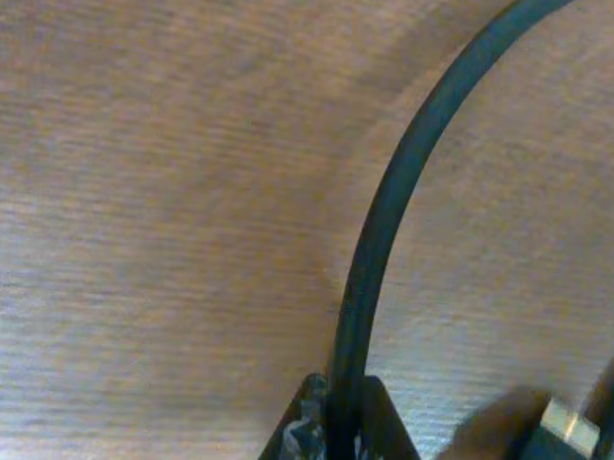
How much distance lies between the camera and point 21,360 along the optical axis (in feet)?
0.322

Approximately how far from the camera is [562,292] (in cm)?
10.5

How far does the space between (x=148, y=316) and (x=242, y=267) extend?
20mm

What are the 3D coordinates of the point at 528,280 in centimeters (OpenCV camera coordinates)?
(4.7, 1.1, 10.4)

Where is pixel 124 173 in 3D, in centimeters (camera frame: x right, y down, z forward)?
(-3.3, -1.0, 9.6)

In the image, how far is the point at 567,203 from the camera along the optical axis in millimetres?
103

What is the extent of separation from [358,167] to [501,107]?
32 millimetres

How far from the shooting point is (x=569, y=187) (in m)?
0.102

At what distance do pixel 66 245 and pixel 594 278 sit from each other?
0.349 feet

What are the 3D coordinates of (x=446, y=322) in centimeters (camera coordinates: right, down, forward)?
(2.9, 1.9, 10.4)

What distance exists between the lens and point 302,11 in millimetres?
94

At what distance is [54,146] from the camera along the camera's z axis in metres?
0.094

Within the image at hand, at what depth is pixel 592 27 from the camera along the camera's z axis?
0.099 meters

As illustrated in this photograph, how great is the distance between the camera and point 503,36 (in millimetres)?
94

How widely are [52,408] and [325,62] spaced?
83 mm

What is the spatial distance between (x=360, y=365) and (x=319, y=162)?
39mm

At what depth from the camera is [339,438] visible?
0.083 metres

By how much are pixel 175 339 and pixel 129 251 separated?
0.74 inches
